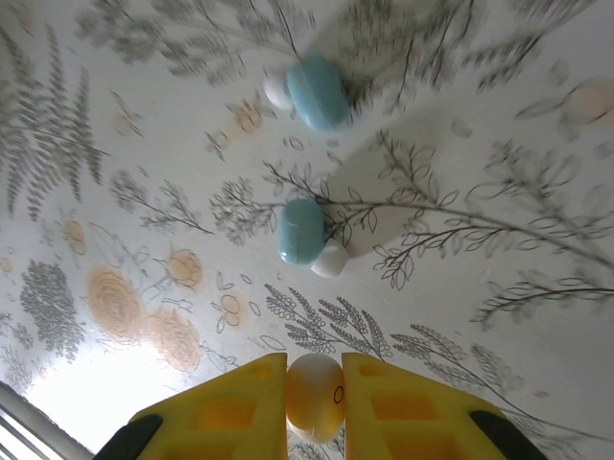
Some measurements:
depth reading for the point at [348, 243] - 12.2 centimetres
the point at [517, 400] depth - 10.8 centimetres
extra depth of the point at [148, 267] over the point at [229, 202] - 2.9 centimetres
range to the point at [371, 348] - 12.6 centimetres
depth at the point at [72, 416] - 23.1 centimetres
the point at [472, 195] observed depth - 10.2 centimetres
